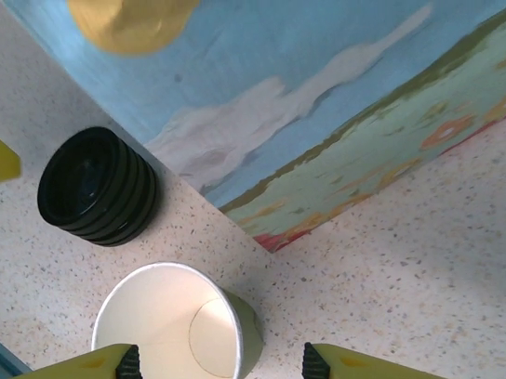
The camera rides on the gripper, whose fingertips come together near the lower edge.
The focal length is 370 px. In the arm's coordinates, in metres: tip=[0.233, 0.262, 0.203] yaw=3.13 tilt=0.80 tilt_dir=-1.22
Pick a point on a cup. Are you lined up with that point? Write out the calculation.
Cup: at (196, 333)
Where the gripper would land if lowered vertically: (310, 341)
Error right in the picture ~ -0.091 m
Error up in the picture ~ 0.006 m
Picture right, in the arm's axes = (cos(yaw), sin(yaw)) = (cos(3.13), sin(3.13)) = (-1.000, 0.012)
Picture up, in the arm's axes = (-sin(yaw), cos(yaw)) = (-0.012, -1.000)
Move = error right * picture right + error up * picture up = -0.091 * (-1.000, 0.012) + 0.006 * (-0.012, -1.000) = (0.091, -0.007) m
Target = tip + move = (0.233, 0.262) + (0.091, -0.007) = (0.324, 0.255) m
Distance to move = sqrt(0.091**2 + (-0.007)**2) = 0.091 m
Lined up (within 0.02 m)? 0.091 >= 0.02, so no
